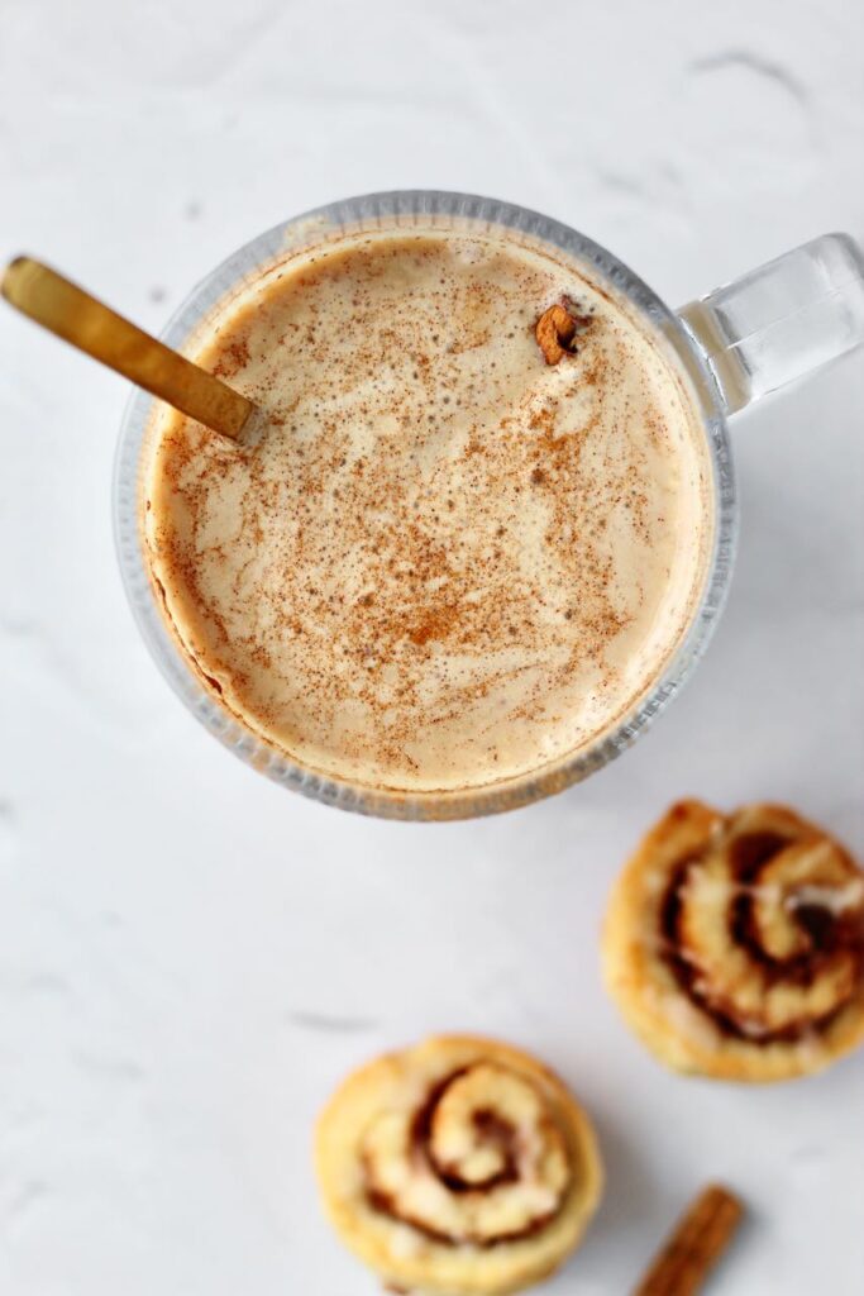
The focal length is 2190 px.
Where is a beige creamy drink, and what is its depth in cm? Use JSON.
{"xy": [433, 511], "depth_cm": 30.7}
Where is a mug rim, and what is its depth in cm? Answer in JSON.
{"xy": [414, 215], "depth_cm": 30.5}
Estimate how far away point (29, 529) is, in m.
0.342
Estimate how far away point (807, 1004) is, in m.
0.338
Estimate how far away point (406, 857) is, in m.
0.345
